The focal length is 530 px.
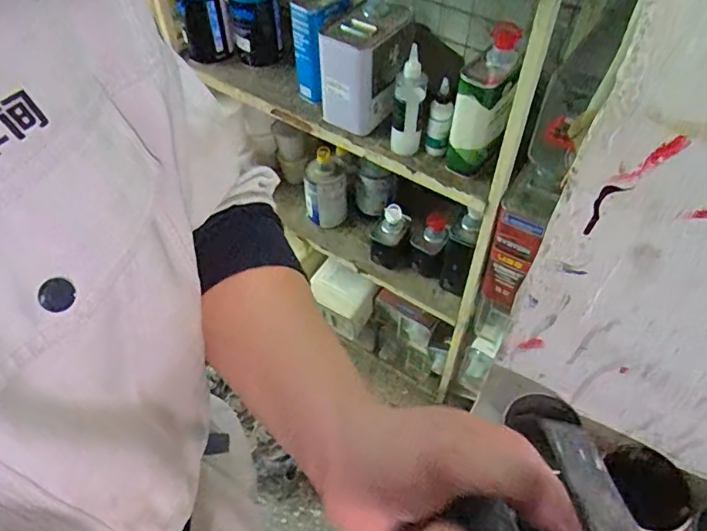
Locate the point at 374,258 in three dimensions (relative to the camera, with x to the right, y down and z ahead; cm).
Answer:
(4.7, -1.5, 118.5)

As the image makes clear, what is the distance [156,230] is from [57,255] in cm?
5.8

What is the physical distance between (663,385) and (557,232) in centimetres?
14.2

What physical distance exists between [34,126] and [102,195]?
0.123 feet

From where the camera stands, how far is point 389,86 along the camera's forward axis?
2.512 feet

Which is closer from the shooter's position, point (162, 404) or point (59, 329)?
point (59, 329)

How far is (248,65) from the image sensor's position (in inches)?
35.93

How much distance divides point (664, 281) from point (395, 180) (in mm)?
782

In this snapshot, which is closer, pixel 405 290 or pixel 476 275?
pixel 476 275

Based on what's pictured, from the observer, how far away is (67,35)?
0.718ft

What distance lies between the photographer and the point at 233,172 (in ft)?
1.118

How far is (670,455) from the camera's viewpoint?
43.1cm

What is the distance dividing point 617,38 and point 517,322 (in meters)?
0.257

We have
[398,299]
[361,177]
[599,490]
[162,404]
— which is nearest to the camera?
[599,490]

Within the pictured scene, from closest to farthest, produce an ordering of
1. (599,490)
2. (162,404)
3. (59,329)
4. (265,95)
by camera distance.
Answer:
1. (599,490)
2. (59,329)
3. (162,404)
4. (265,95)

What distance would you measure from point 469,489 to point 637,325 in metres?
0.205

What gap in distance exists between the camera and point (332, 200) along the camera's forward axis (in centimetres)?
114.7

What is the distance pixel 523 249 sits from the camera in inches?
32.71

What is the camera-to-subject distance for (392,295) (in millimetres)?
1250

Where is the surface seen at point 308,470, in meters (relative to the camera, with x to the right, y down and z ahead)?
(-0.025, 0.112, 0.290)

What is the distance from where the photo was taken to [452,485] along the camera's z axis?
0.232 meters

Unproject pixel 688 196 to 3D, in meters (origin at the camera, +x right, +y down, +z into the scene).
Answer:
(0.177, -0.036, 0.279)

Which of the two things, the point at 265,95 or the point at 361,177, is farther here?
the point at 361,177
